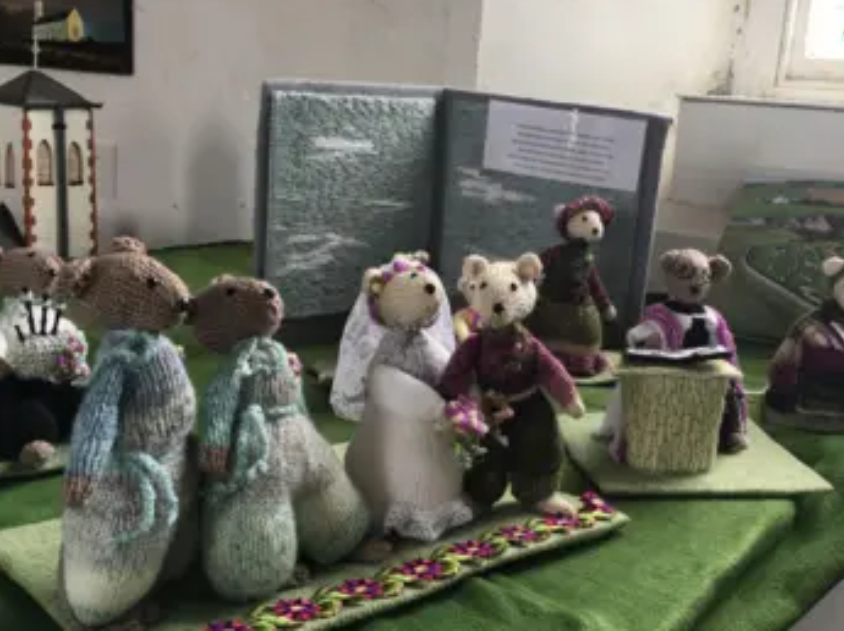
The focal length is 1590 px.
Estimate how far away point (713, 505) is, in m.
1.20
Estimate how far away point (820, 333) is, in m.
1.37
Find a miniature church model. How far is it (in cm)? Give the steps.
Location: (40, 160)
Opposite edges: (35, 40), (69, 258)
Apparent span = √((69 − 35)² + (258 − 40)²) = 221 px
Actual span ≈ 23.4 cm
Depth = focal length × actual span / apparent span = 1590 × 23.4 / 221 = 168.4 cm
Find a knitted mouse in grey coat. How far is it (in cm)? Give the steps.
Location: (265, 453)
Opposite edges: (233, 277), (287, 585)
Apparent span = √((287 − 233)² + (585 − 277)²) = 313 px
Actual span ≈ 20.2 cm
Depth = focal length × actual span / apparent span = 1590 × 20.2 / 313 = 102.6 cm
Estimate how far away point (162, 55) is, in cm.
195.0
